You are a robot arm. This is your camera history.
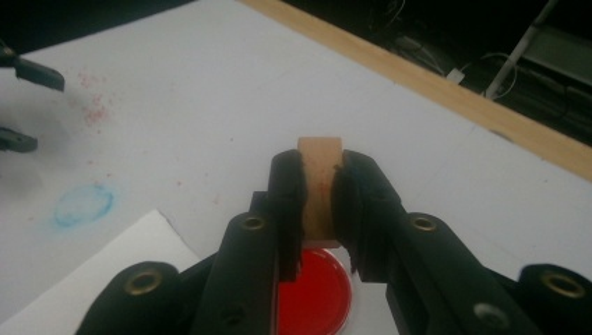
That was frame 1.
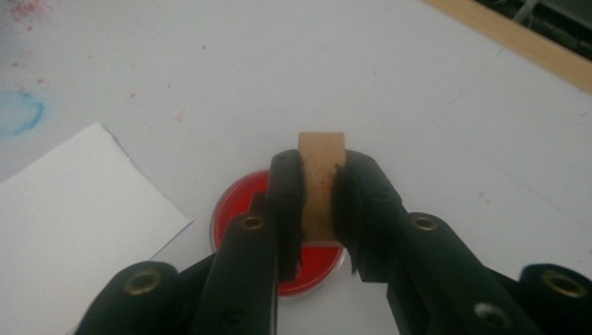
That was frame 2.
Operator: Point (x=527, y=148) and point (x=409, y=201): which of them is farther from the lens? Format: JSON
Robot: {"answer": "point (x=527, y=148)"}
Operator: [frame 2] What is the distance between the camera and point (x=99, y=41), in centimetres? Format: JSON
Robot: {"answer_cm": 26.0}
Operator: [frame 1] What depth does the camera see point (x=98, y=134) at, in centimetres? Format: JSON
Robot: {"answer_cm": 33.3}
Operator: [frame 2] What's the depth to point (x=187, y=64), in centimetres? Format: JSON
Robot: {"answer_cm": 25.6}
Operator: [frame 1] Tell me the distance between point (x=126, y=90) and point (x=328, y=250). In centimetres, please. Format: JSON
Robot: {"answer_cm": 32.2}
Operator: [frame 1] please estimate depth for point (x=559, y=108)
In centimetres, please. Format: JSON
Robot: {"answer_cm": 147.3}
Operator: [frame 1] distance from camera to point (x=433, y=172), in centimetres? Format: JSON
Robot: {"answer_cm": 32.6}
